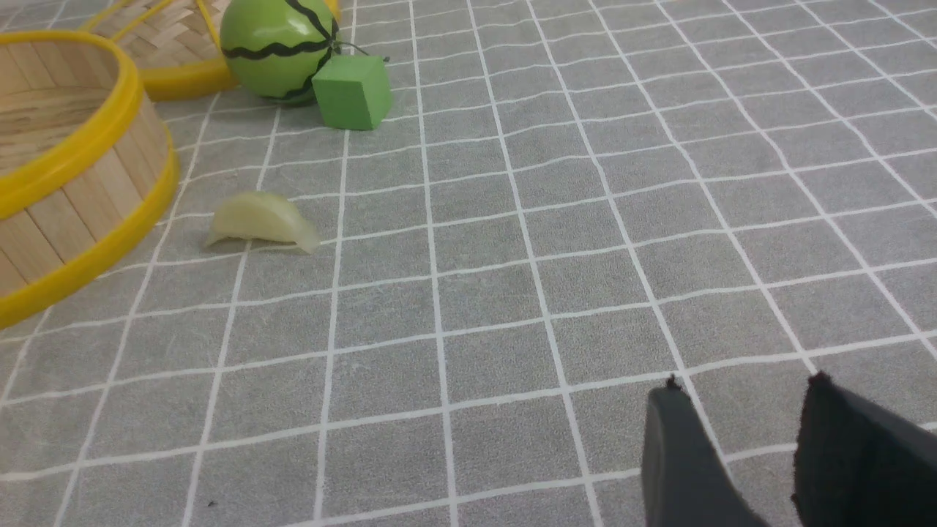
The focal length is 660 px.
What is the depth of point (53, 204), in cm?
32.9
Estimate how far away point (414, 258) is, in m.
0.347
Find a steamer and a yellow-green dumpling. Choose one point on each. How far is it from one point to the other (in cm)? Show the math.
Steamer: at (81, 191), depth ≈ 34.0 cm
Yellow-green dumpling: at (263, 221), depth ≈ 35.4 cm
Gap across the image ≈ 8.8 cm
Depth gap = 35.4 - 34.0 = 1.4 cm
Distance = √(gap across the image² + depth gap²) = √(8.8² + 1.4²) = 8.9 cm
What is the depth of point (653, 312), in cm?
30.4
